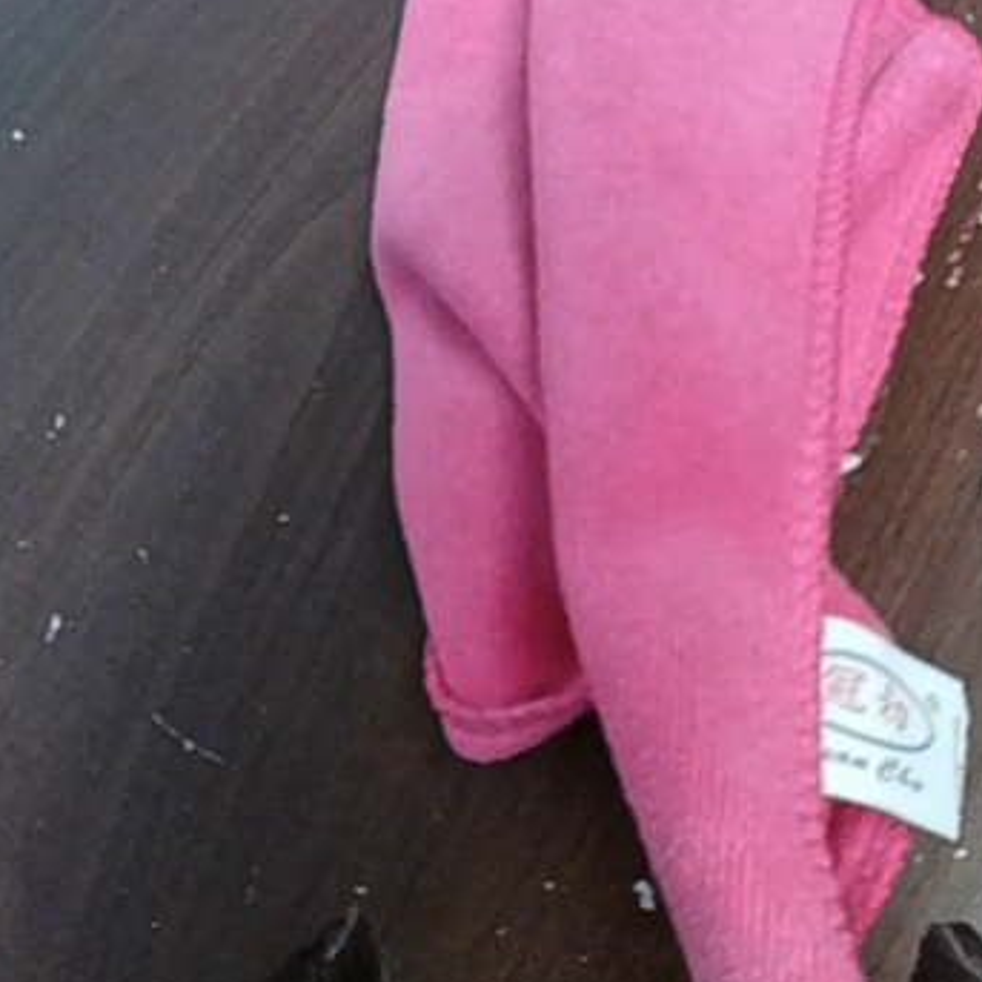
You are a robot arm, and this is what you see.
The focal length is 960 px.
Input: Sweeping your eyes across from the left edge, would the towel at <682, 118> be seen after or before the midpoint?
Output: after
Input: If you were moving the towel at <682, 118> instead, would you move it right or left, as the camera sees it, to put it dead centre?
Output: left
